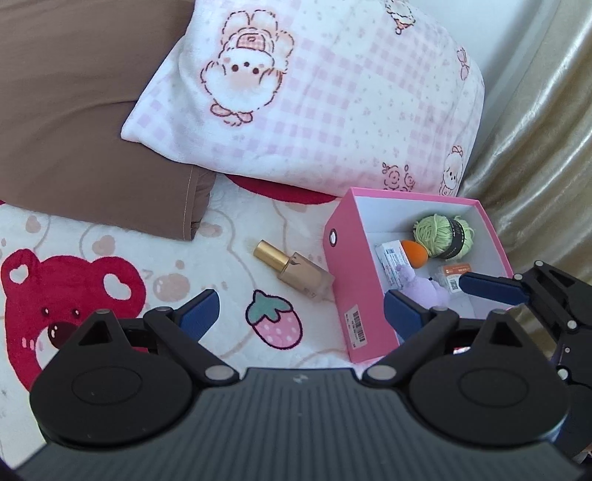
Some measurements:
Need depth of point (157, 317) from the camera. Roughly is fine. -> roughly 9 cm
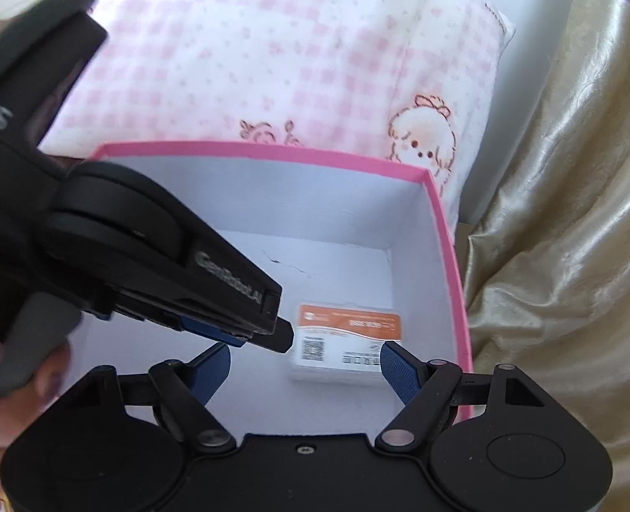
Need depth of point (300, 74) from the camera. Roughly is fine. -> roughly 29 cm
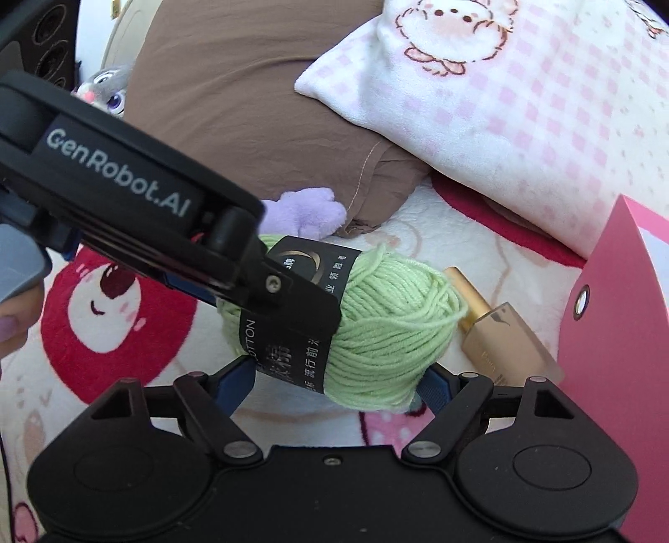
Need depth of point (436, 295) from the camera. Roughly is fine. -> roughly 12 cm
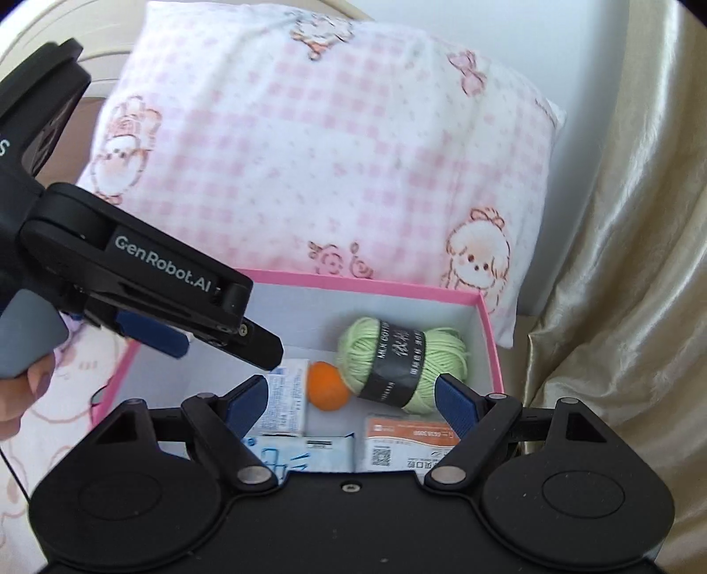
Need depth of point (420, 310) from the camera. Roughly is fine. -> roughly 29 cm
